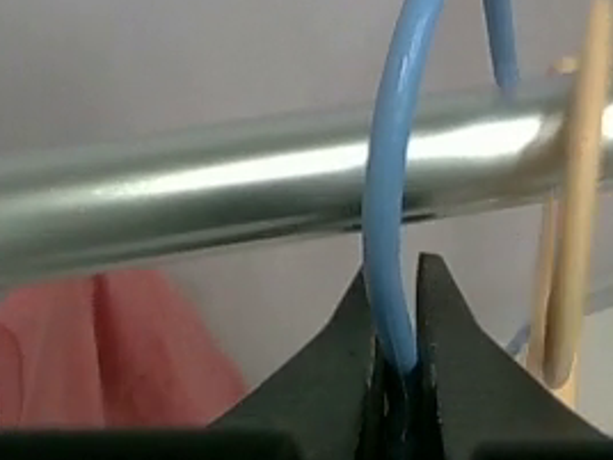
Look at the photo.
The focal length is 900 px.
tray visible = NO.
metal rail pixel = (133, 195)
